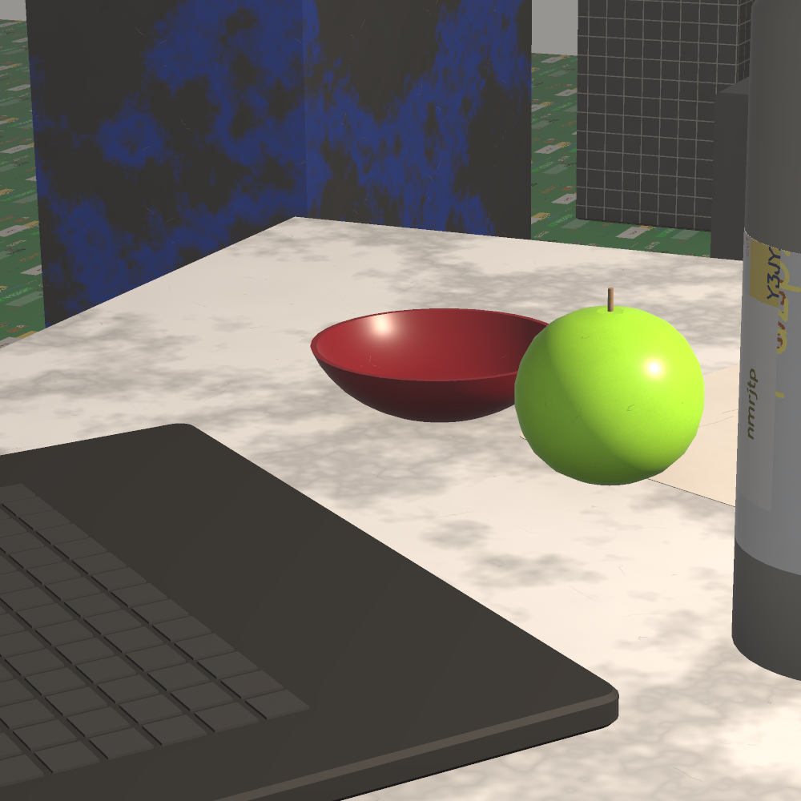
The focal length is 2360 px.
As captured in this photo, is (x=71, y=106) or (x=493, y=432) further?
(x=71, y=106)

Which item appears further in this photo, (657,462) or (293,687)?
(657,462)

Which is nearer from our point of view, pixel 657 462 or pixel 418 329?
pixel 657 462

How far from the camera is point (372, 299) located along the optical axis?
1.340m

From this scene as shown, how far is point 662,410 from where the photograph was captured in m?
0.998

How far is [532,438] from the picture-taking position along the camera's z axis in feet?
3.350

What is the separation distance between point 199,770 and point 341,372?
380mm

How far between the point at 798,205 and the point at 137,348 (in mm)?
537

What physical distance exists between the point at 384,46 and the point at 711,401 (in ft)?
4.706

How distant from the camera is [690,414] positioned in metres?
1.010

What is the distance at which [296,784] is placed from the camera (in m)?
0.744

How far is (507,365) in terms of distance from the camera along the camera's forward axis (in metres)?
1.175

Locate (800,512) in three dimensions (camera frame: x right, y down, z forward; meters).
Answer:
(0.139, 0.039, 0.821)

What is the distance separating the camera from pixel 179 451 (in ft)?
3.450

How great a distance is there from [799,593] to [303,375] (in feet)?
1.394

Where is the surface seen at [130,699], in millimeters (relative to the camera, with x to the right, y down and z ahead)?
(-92, 102, 802)

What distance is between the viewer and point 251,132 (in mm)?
2409
